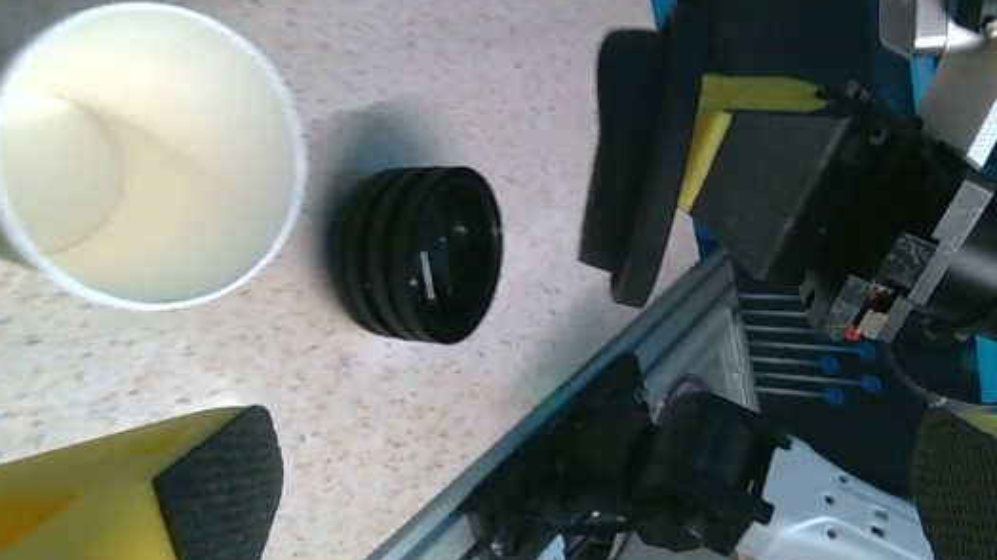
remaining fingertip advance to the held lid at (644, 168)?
~101 mm
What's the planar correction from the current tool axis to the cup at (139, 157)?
185 mm to the left; 56 mm down
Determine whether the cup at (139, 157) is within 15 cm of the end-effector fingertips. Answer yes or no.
no
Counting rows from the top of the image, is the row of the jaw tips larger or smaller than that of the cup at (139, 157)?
larger
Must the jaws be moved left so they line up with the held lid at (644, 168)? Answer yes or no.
no
